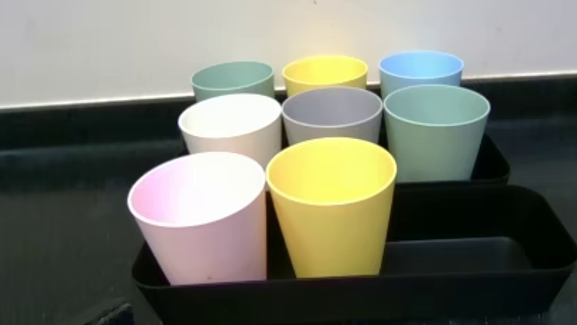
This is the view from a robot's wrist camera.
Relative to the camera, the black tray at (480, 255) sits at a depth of 13.1 inches.
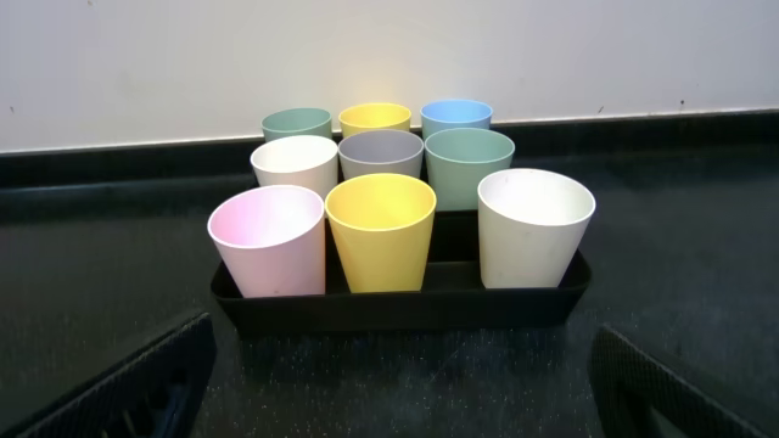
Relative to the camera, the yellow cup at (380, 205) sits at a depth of 12.1 inches.
